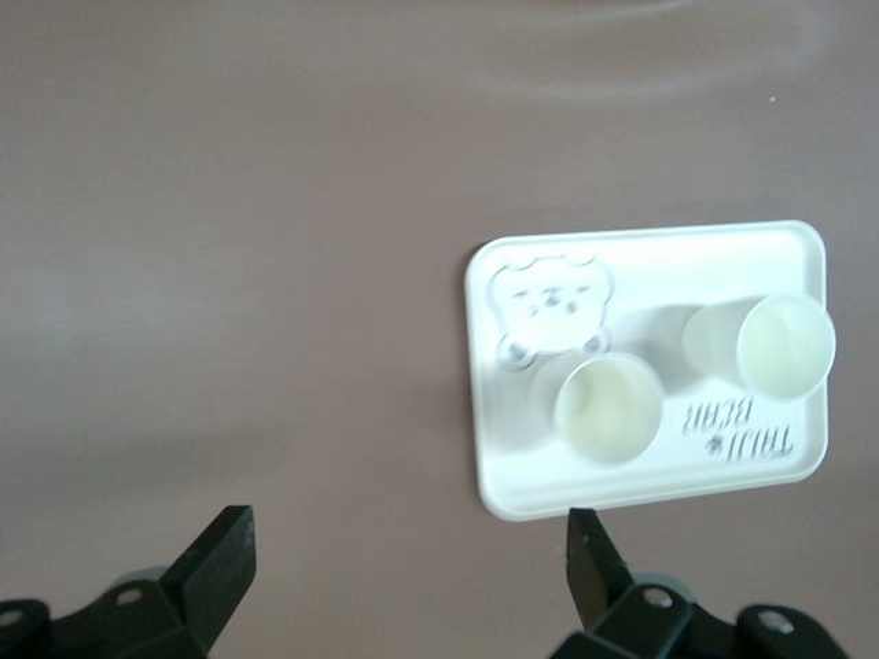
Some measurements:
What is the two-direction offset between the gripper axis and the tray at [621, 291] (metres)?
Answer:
Right by 0.153 metres, then up by 0.074 metres.
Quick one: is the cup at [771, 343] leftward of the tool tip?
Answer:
No.
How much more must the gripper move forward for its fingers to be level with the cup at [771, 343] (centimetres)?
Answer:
24.1 centimetres.
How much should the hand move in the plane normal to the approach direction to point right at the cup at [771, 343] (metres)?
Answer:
Right by 0.258 metres, then up by 0.035 metres.
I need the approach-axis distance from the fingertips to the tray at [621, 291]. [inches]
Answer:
10.8 inches.
